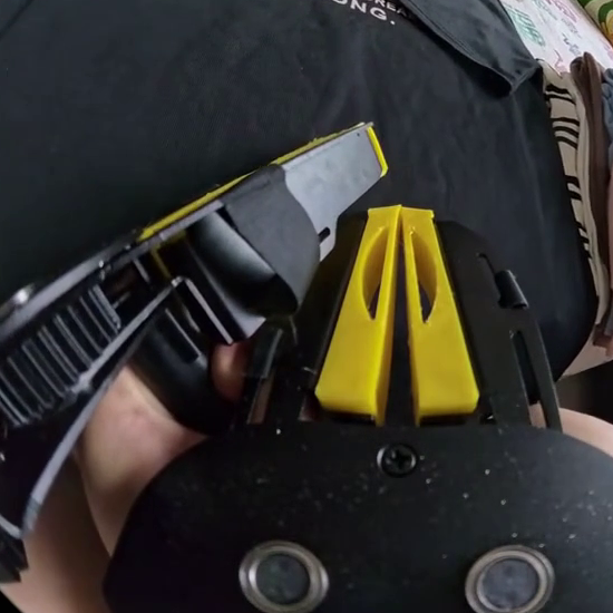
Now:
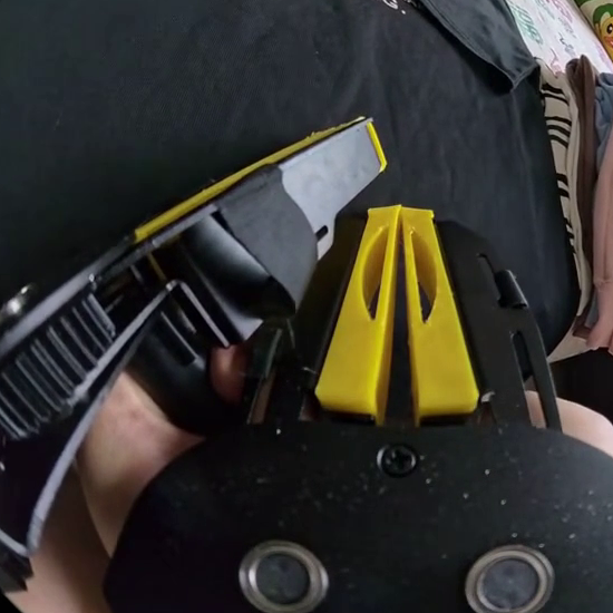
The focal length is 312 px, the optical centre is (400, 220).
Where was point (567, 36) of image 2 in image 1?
[572, 36]
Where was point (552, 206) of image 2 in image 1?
[562, 209]
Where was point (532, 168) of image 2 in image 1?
[537, 171]
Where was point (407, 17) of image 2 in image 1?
[396, 27]
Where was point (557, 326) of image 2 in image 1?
[573, 334]
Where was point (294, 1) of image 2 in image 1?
[279, 20]
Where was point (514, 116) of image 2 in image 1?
[515, 119]
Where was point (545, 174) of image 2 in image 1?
[553, 176]
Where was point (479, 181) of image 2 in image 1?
[478, 187]
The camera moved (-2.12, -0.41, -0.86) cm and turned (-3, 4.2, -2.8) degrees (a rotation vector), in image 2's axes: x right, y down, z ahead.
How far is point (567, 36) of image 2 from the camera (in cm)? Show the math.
Match in image 1: (572, 36)
Lens distortion: too large to triangulate
Depth ≈ 65.5 cm
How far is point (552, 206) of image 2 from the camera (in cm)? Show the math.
Match in image 1: (562, 209)
Lens distortion: too large to triangulate
Depth ≈ 33.4 cm
